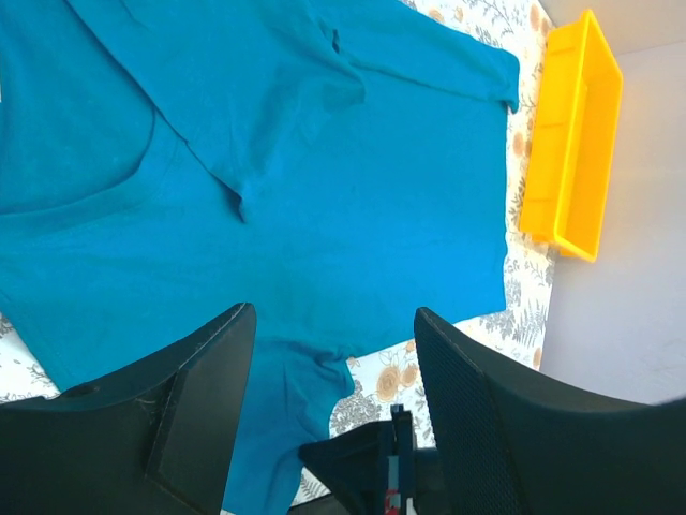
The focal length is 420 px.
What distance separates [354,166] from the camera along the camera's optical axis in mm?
405

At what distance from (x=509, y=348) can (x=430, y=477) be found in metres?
0.484

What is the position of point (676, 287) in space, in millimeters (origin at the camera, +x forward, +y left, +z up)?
(722, -595, -44)

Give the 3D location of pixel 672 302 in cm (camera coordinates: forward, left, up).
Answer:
(72.4, -58.9, -7.1)

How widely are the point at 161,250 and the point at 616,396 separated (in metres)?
0.834

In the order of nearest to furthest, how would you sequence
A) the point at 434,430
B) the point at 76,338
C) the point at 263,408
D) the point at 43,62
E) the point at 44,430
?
1. the point at 44,430
2. the point at 434,430
3. the point at 43,62
4. the point at 76,338
5. the point at 263,408

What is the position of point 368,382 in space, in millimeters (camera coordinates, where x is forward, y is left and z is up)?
(455, -36, -131)

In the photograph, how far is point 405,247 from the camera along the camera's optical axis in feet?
1.555

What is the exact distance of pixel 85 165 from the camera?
0.811 ft

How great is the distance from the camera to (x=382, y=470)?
285mm

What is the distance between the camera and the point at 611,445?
0.150ft

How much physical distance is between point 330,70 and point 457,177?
24.8 cm

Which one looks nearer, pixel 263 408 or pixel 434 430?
pixel 434 430

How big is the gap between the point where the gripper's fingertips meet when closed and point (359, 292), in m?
0.280

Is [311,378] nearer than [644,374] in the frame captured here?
Yes

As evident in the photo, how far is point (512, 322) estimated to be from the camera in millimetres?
710

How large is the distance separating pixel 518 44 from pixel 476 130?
0.187 meters

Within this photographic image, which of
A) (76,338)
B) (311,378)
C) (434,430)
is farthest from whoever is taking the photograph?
(311,378)

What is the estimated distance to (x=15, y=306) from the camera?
0.228 meters

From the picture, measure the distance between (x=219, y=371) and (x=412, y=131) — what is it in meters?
0.411

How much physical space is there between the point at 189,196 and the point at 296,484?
0.256m

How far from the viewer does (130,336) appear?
27.4 cm

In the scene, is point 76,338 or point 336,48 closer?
point 76,338

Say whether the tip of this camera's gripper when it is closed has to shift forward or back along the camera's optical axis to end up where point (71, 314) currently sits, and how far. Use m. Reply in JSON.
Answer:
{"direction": "forward", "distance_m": 0.099}

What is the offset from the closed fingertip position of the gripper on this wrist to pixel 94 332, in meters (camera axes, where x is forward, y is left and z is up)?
(0.109, 0.148, -0.026)

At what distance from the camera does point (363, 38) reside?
1.291 feet

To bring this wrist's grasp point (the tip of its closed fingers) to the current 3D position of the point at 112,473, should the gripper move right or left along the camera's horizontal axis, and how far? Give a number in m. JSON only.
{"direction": "left", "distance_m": 0.030}
